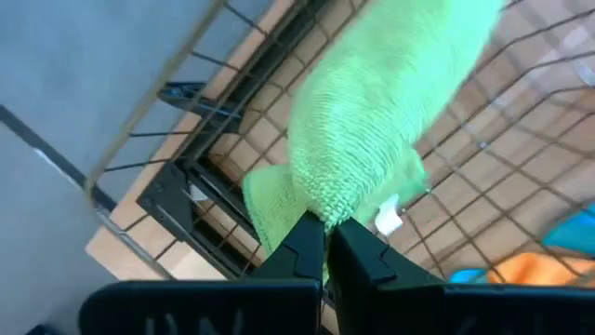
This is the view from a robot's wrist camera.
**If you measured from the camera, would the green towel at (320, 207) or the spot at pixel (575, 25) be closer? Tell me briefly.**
Looks like the green towel at (320, 207).

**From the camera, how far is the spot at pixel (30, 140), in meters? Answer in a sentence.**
That's 1.216 m.

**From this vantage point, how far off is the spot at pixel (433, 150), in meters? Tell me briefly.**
About 0.255 m from the camera.

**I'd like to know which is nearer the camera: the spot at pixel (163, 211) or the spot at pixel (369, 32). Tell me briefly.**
The spot at pixel (369, 32).

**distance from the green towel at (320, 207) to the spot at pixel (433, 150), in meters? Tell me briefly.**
About 0.194 m.

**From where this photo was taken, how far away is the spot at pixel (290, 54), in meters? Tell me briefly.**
Estimated at 0.247 m.

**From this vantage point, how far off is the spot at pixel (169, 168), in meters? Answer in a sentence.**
The depth is 0.266 m.

